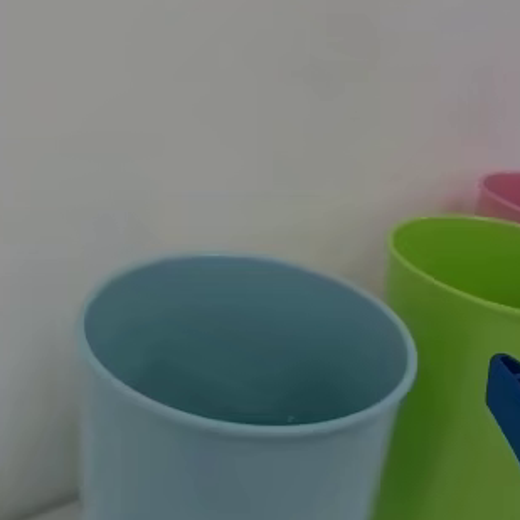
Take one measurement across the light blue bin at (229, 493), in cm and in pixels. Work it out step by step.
Physical span ≈ 13.8 cm
Edge pixels: (81, 492), (376, 492)
Span in the image = 376 - 81 = 295 px
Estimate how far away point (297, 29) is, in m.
0.48
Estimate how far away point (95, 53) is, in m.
0.40
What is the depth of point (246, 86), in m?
0.47
